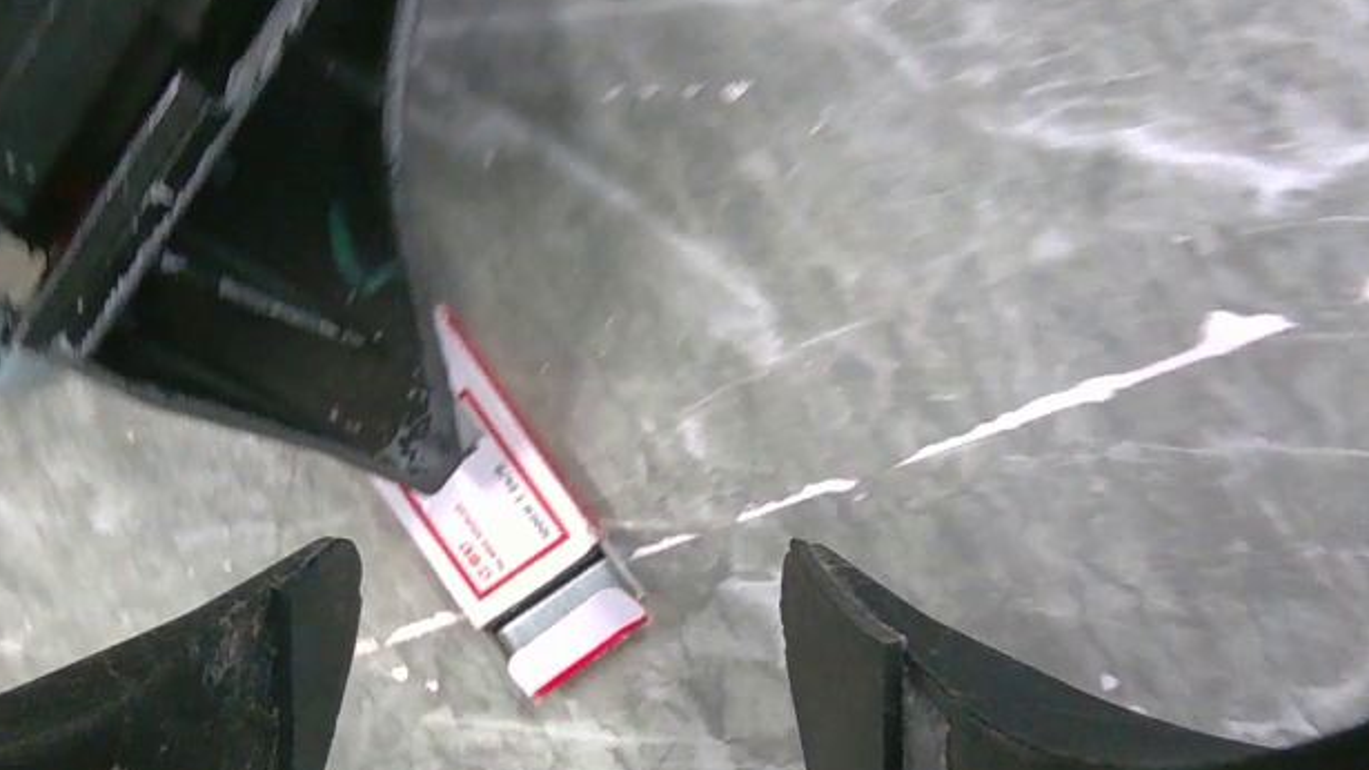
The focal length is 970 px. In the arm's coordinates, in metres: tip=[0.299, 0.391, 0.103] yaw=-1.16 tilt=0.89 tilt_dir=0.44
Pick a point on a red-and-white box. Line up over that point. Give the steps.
Red-and-white box: pixel (506, 535)
Where the gripper would land: (593, 527)
Gap right in the image ≈ -0.020 m
Gap up in the image ≈ -0.002 m
Image right, in the arm's axes = (cos(yaw), sin(yaw)) = (cos(-1.16), sin(-1.16)) = (0.399, -0.917)
Image up, in the arm's axes = (-sin(yaw), cos(yaw)) = (0.917, 0.399)
Move = gap right × image right + gap up × image up = -0.020 × (0.399, -0.917) + (-0.002) × (0.917, 0.399) = (-0.010, 0.018) m
Goal = tip + move = (0.299, 0.391) + (-0.010, 0.018) = (0.289, 0.409) m
Length of the move = √((-0.010)² + 0.018²) = 0.021 m
Already lined up (within 0.02 m)? 0.021 ≥ 0.02, so no
